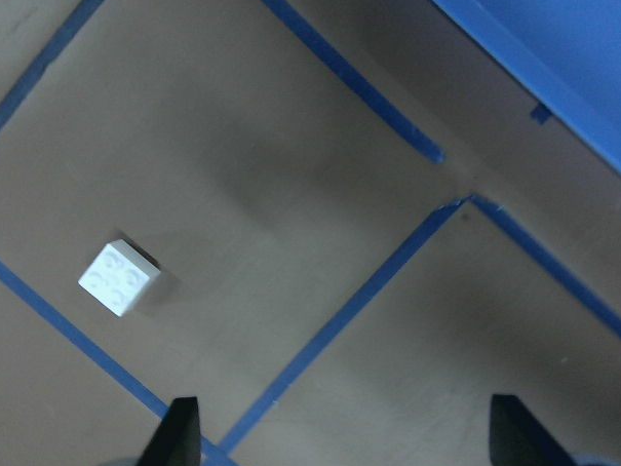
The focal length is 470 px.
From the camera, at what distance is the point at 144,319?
28.8 cm

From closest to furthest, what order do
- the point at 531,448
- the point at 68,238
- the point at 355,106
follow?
1. the point at 531,448
2. the point at 355,106
3. the point at 68,238

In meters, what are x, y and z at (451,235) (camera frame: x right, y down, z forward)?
(0.080, 0.001, 0.268)

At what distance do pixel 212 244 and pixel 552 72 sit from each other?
20.8 centimetres

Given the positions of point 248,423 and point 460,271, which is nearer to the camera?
point 460,271

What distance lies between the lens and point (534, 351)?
27.5cm

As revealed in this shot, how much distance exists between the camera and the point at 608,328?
0.886 feet

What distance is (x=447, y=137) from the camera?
0.858 ft

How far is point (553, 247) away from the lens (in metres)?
0.266

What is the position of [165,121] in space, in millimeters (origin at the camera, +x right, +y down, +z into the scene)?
(-83, -64, 272)

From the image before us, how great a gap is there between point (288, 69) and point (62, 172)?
14.7cm

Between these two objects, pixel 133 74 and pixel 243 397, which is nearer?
pixel 133 74

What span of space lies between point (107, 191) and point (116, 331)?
0.279ft

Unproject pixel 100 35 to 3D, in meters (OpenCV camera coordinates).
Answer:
(-0.119, -0.112, 0.267)

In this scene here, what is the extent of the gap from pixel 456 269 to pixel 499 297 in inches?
1.16

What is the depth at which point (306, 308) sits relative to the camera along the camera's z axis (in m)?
0.281

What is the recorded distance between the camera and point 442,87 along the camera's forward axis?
25.8 cm

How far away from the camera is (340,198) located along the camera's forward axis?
0.271 metres

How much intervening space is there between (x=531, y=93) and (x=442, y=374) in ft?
0.543

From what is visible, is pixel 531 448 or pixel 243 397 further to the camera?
pixel 243 397

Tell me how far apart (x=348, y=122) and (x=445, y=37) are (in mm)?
68

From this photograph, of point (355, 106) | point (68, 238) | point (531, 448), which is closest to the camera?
point (531, 448)

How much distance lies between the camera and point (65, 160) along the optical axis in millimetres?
279
